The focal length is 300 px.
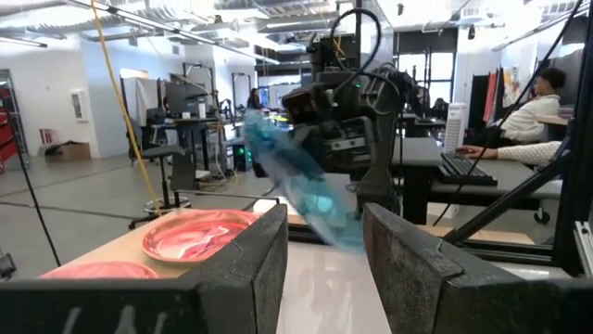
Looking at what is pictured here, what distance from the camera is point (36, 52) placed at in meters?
5.370

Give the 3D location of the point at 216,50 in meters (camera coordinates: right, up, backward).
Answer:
(-1.482, 2.130, -5.346)

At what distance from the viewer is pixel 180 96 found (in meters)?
4.037

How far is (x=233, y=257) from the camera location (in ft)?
0.221

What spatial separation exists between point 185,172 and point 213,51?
2.640m

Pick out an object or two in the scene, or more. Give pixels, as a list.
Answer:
- desk (555, 120)

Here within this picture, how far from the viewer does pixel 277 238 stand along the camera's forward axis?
8.1cm

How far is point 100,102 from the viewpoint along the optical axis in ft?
18.257

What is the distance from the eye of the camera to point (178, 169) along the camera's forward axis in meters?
3.817

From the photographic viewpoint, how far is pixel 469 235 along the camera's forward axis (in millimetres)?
625

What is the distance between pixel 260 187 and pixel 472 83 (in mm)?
3955

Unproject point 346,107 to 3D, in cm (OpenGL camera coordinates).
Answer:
(6.9, 9.0, -43.5)

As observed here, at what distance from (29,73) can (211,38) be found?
3.414 metres

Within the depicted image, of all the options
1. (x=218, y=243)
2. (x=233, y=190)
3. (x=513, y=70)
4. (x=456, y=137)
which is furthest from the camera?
(x=513, y=70)

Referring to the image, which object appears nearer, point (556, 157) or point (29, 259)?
point (556, 157)

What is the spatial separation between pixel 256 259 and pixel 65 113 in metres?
7.048

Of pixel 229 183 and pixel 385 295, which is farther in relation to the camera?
pixel 229 183

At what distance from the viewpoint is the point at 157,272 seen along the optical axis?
346 mm
